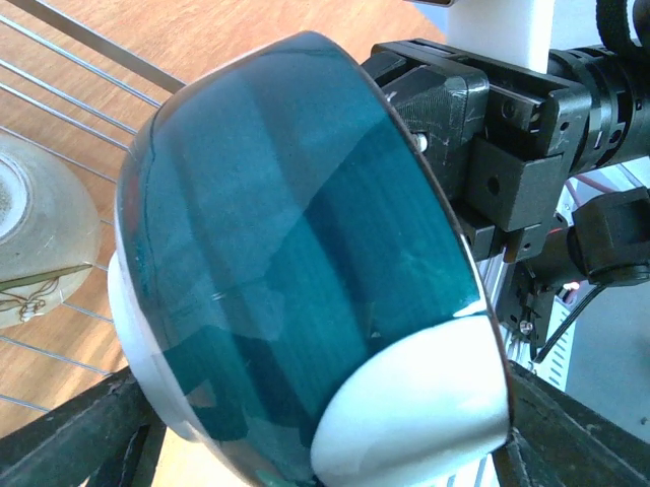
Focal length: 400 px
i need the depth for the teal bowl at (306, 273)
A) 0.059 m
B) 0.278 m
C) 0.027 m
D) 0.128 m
A)

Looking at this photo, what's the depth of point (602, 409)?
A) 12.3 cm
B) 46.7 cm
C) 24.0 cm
B)

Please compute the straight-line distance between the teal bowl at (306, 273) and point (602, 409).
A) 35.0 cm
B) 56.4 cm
B)

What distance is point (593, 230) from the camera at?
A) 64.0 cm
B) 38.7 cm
B)

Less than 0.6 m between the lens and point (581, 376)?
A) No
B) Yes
B)

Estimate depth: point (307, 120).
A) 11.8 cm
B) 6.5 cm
B)

